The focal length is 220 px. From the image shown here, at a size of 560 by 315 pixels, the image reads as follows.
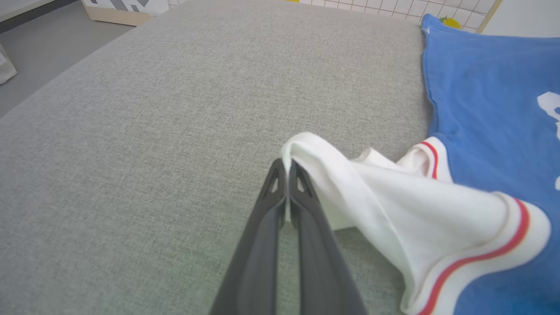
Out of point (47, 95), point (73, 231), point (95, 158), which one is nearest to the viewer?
point (73, 231)

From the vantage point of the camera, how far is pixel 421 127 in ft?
0.527

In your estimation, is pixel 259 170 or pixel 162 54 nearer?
pixel 259 170

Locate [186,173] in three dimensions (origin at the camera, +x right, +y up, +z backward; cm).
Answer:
(-6.1, -1.6, -14.0)

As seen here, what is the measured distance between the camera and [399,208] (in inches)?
4.01

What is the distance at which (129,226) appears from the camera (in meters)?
0.122

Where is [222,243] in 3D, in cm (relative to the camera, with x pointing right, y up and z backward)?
(-3.1, -5.2, -11.7)

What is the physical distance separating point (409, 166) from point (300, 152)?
0.079 metres

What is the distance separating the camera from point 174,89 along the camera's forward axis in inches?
7.44

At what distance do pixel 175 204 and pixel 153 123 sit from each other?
0.074 metres

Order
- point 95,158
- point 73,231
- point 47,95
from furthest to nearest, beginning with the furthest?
point 47,95 > point 95,158 > point 73,231

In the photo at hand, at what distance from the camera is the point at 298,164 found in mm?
96

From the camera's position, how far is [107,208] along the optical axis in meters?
0.128

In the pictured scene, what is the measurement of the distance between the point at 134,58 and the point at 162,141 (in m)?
0.136

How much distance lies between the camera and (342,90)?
186 mm

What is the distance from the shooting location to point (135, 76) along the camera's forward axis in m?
0.203

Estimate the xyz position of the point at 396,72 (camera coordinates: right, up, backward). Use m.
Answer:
(0.115, 0.074, -0.204)

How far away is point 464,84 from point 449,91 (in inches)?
0.97

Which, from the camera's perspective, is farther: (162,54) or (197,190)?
(162,54)

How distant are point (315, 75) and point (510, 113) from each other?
0.170 m

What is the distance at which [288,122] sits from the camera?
0.536 ft

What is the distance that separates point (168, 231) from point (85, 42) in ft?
4.377
